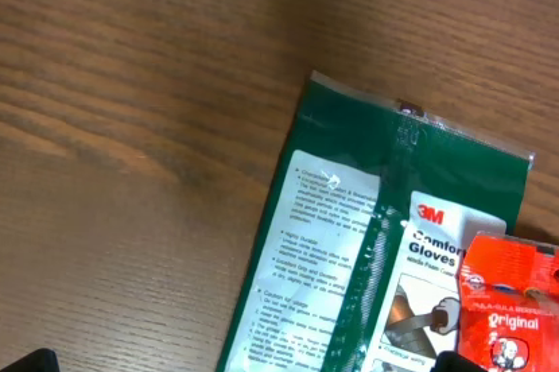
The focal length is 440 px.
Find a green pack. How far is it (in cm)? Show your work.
Pixel: (392, 185)
Edge pixels: (249, 266), (454, 333)
Apparent size = √((454 − 249)² + (333 − 266)²) = 216 px
True size ≈ 11.5 cm
Depth = focal length × true size / apparent size = 440 × 11.5 / 216 = 23.4 cm
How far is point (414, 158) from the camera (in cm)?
25.0
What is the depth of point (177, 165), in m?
0.248
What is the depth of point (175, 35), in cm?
25.1
